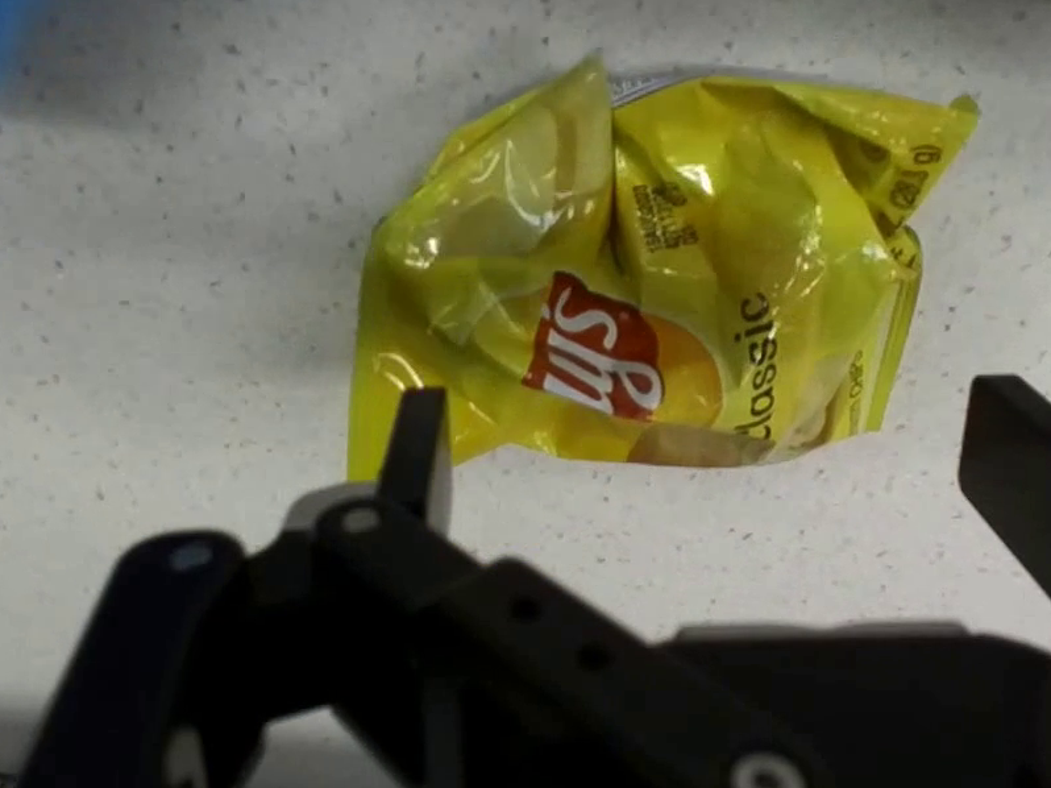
From the viewpoint of this photo, the crumpled yellow chip bag @ 651,283 is 230 mm away.
Side to side, the width of the crumpled yellow chip bag @ 651,283 is about 95 mm.
